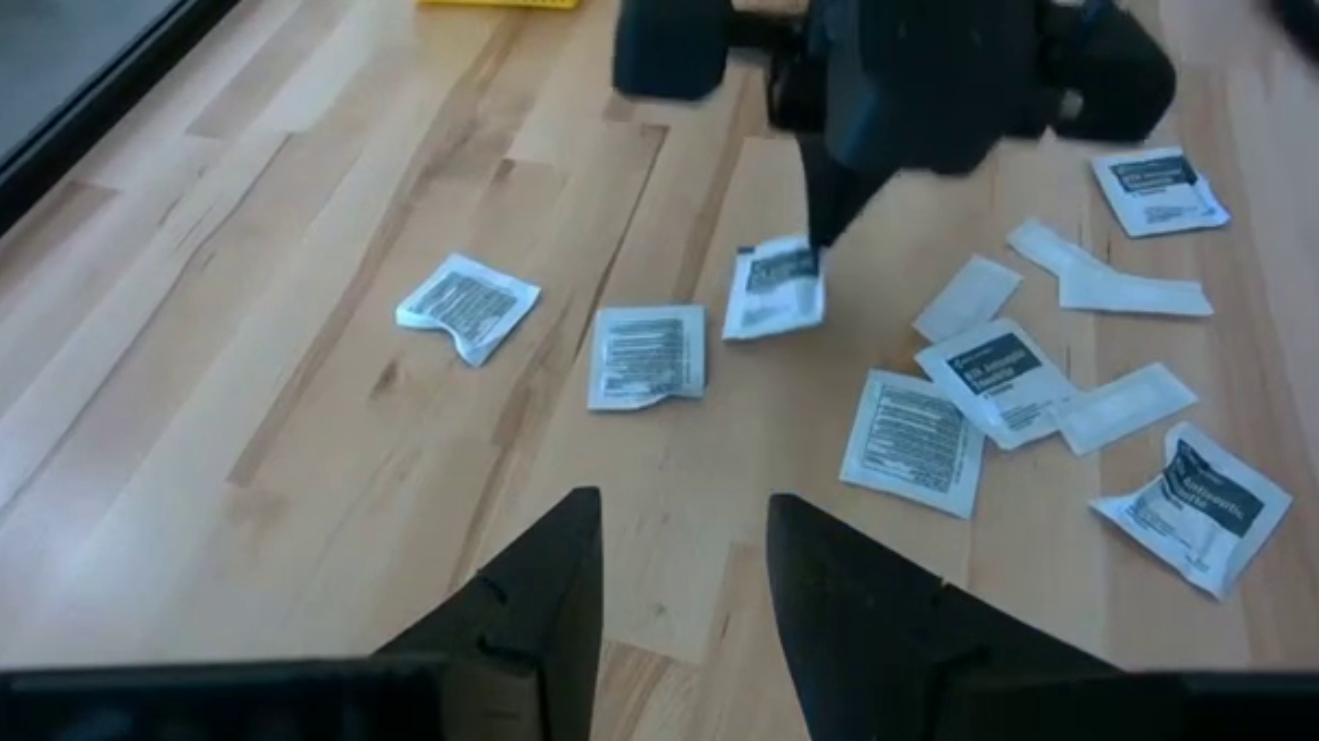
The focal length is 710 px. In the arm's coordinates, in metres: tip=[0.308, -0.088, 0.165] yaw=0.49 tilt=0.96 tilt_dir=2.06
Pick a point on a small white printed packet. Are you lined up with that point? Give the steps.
Small white printed packet: pixel (1204, 513)
Spot straight below the gripper: (664, 722)
Gap right in the image ~ 0.202 m
Gap up in the image ~ 0.066 m
Image right, in the arm's axes = (cos(yaw), sin(yaw)) = (cos(0.49), sin(0.49)) = (0.882, 0.471)
Image up, in the arm's axes = (-sin(yaw), cos(yaw)) = (-0.471, 0.882)
Move = gap right * image right + gap up * image up = 0.202 * (0.882, 0.471) + 0.066 * (-0.471, 0.882) = (0.147, 0.153) m
New position = tip + move = (0.308, -0.088) + (0.147, 0.153) = (0.455, 0.065) m
Length of the move = sqrt(0.147**2 + 0.153**2) = 0.212 m
Lined up (within 0.02 m)? 0.212 >= 0.02, so no
